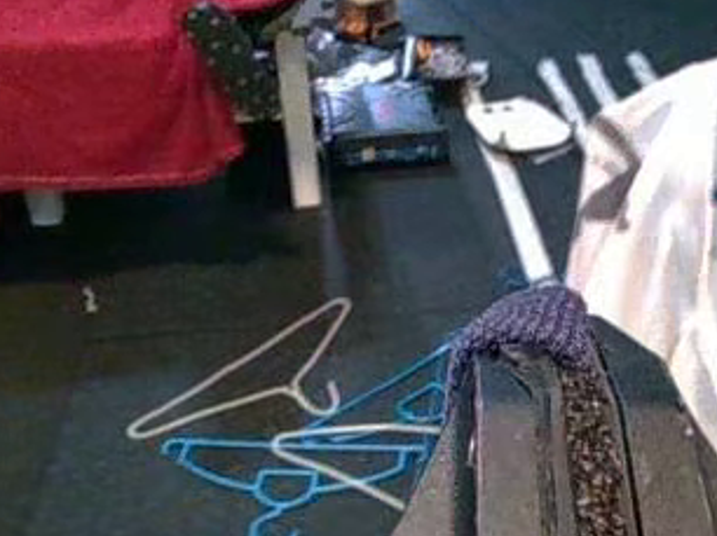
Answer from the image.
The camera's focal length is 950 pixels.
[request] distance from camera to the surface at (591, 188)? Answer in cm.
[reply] 37.8cm
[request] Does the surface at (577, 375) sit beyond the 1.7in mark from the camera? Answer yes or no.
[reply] yes
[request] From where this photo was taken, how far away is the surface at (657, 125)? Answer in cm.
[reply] 33.4cm
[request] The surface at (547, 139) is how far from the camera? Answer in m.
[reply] 1.679m
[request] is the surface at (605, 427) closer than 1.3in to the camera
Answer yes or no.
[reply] no
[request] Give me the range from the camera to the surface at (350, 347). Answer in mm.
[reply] 1280mm
